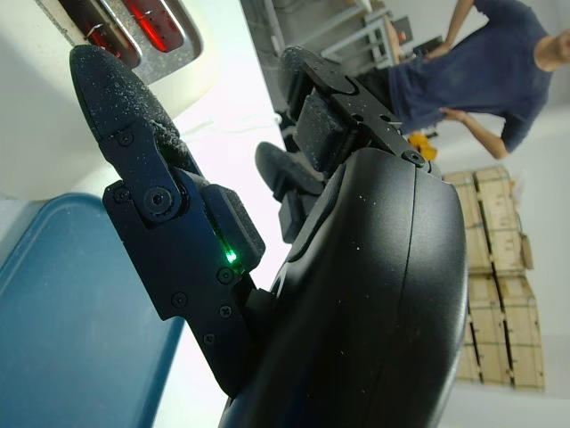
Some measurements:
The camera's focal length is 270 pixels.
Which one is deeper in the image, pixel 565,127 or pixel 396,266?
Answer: Pixel 565,127.
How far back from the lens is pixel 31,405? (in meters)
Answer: 0.183 m.
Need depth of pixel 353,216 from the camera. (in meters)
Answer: 0.066 m.
